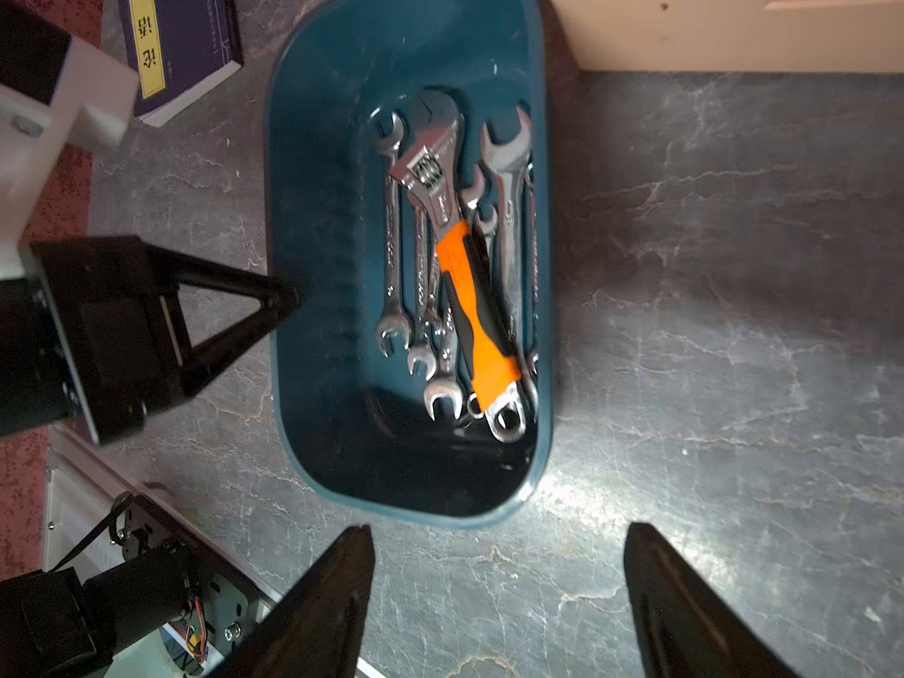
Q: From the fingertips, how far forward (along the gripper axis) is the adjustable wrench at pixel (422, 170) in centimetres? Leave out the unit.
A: 19.4
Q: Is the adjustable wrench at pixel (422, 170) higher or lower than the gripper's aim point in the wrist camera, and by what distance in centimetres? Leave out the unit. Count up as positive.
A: 6.7
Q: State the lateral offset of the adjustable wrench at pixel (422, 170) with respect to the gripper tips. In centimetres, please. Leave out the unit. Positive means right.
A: -4.7
